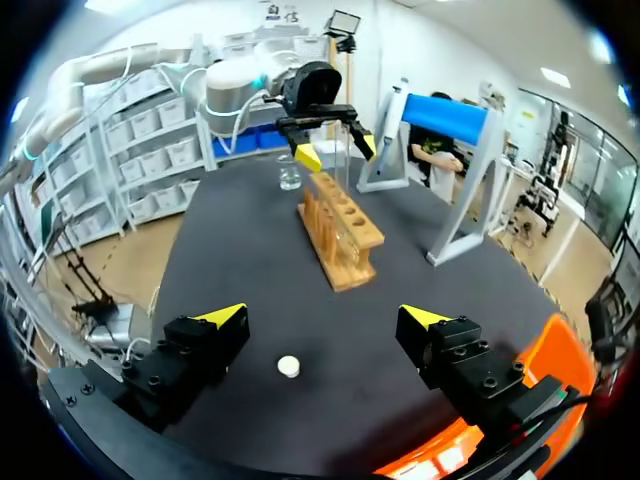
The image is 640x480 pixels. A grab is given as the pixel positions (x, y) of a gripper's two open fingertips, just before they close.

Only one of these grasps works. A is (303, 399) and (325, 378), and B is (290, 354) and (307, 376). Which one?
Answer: B

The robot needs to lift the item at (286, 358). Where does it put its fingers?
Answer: [[275, 377], [307, 361]]

